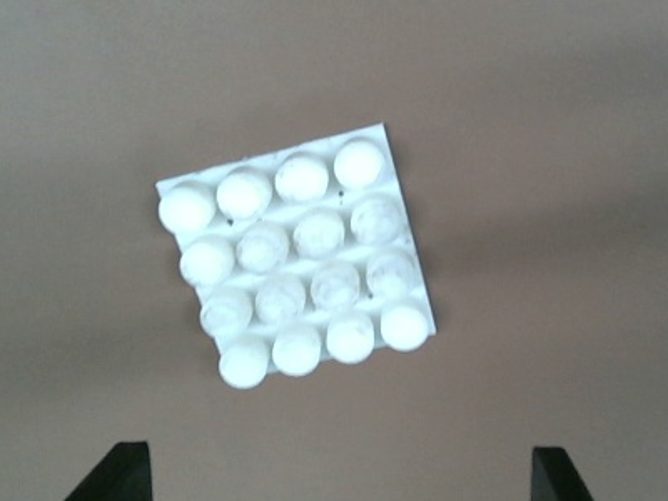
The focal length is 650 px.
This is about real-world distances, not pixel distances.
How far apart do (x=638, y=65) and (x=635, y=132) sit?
1.40 inches

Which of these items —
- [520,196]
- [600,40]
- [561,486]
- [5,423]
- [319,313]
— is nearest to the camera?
[561,486]

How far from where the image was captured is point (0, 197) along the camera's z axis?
369 millimetres

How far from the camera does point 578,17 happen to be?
0.316 meters

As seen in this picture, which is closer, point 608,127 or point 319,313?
point 608,127

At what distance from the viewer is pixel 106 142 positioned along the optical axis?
355 millimetres

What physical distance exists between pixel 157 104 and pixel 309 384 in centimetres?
18.6

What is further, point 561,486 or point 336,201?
point 336,201

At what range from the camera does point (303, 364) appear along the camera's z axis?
0.372 meters

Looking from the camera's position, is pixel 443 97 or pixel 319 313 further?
pixel 319 313

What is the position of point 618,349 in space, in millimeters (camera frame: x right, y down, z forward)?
(173, 61, 381)

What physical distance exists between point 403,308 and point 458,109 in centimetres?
11.3

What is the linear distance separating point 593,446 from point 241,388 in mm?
227

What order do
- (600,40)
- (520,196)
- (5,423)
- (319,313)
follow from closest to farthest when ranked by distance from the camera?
(600,40) < (520,196) < (319,313) < (5,423)

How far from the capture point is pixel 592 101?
1.084 ft

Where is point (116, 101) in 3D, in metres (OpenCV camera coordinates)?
(-0.114, -0.079, 0.347)

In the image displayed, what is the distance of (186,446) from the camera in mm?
421

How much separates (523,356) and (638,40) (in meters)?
0.191

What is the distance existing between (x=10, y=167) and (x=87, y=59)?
0.075 m

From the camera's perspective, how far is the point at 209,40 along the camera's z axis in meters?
0.333

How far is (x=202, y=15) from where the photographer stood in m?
0.328

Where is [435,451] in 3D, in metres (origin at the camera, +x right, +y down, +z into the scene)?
(0.065, 0.128, 0.414)

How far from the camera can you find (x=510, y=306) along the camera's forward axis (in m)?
0.376
